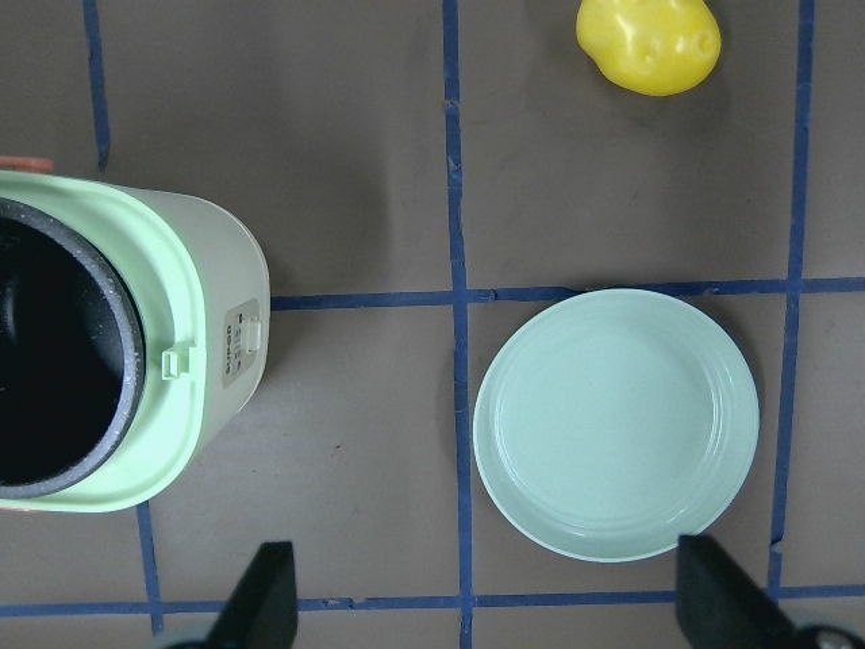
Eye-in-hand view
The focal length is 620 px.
The axial distance from the jaws to the pale green plate located at x=615, y=423 is 0.295 metres.
Laterally, the pale green plate located at x=615, y=423 lies away from the gripper tips by 0.119 metres to the right.
